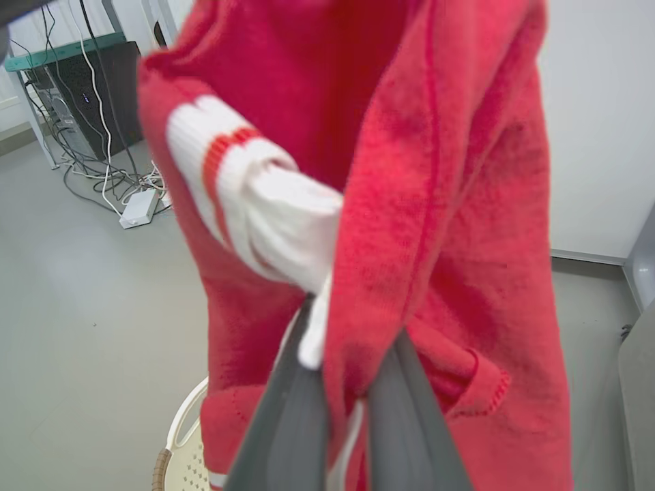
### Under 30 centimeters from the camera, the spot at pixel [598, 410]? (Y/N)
N.

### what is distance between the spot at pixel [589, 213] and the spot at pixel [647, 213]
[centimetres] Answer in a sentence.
The straight-line distance between the spot at pixel [589, 213] and the spot at pixel [647, 213] is 9.2 centimeters.

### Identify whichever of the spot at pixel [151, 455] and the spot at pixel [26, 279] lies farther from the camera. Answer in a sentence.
Of the spot at pixel [151, 455] and the spot at pixel [26, 279], the one farther from the camera is the spot at pixel [26, 279].

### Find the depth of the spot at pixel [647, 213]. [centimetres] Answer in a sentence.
The distance from the camera to the spot at pixel [647, 213] is 54.8 centimeters.

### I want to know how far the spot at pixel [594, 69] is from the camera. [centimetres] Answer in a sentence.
The camera sees the spot at pixel [594, 69] at a depth of 45.8 centimeters.

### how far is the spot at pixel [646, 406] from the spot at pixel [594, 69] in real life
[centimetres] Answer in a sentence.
The distance of the spot at pixel [594, 69] from the spot at pixel [646, 406] is about 46.6 centimeters.

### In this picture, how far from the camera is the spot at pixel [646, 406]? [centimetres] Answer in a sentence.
Looking through the camera, the spot at pixel [646, 406] is about 33.3 centimeters away.

